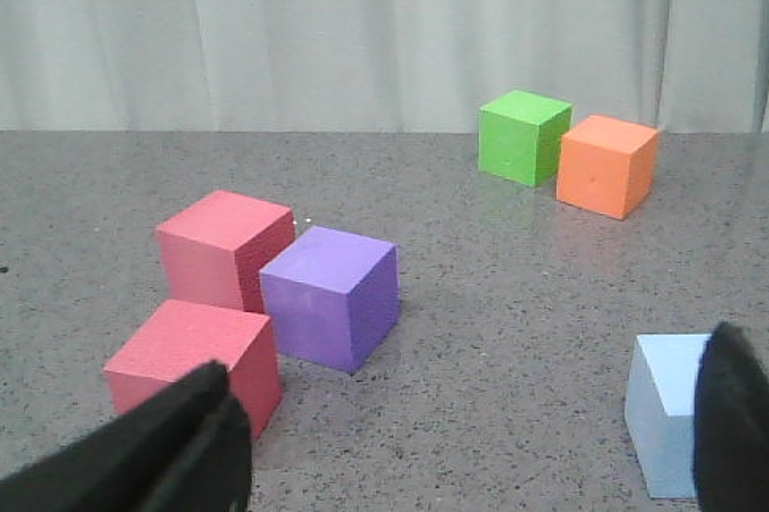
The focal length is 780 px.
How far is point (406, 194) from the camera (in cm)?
67.0
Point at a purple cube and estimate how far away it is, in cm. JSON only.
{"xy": [332, 292], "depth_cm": 44.2}
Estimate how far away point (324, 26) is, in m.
0.723
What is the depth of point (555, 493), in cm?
39.7
